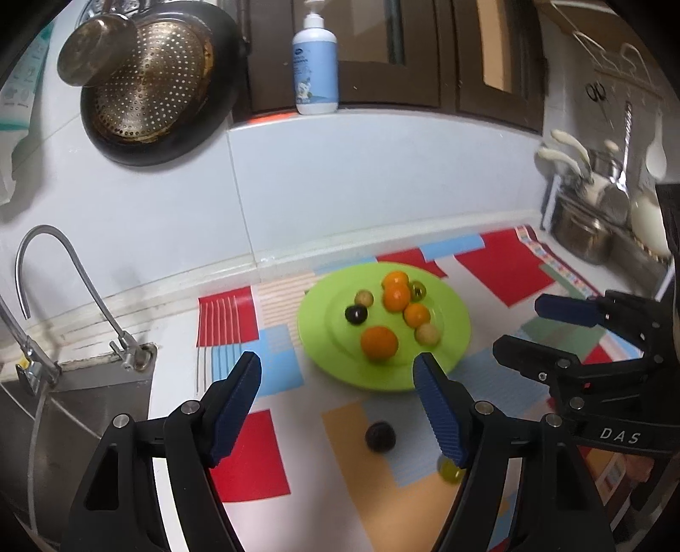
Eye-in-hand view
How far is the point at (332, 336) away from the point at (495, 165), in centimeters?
45.0
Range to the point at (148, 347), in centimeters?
31.7
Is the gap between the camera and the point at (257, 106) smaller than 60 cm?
yes
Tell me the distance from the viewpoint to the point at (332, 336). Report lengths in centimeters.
31.0
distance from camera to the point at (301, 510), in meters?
0.163
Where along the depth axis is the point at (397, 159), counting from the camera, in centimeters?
35.2
